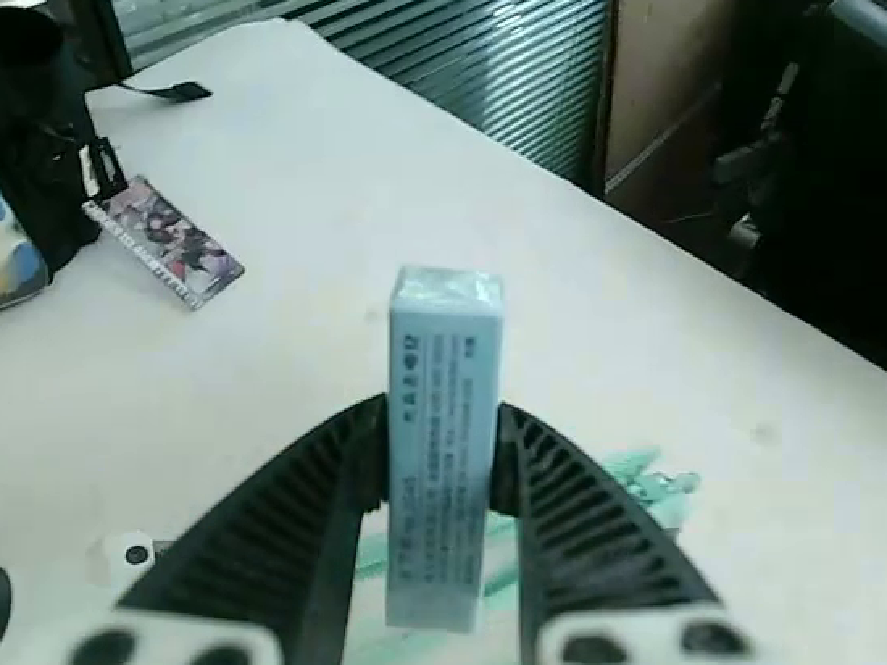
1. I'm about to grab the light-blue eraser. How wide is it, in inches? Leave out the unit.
0.7
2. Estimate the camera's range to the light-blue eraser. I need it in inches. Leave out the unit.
5.0
